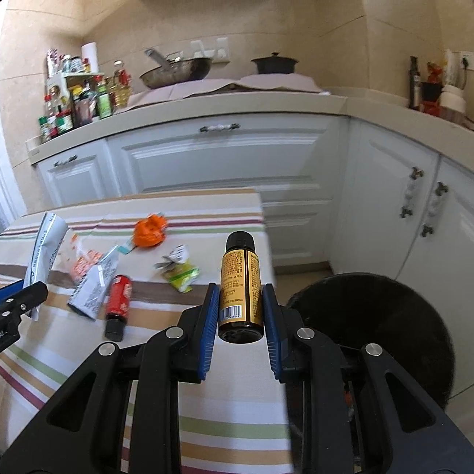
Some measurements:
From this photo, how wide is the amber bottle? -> Probably around 0.022 m.
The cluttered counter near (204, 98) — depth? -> About 0.553 m.
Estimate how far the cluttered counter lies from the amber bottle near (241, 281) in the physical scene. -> It's about 0.610 m.
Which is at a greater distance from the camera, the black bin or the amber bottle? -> The black bin is more distant.
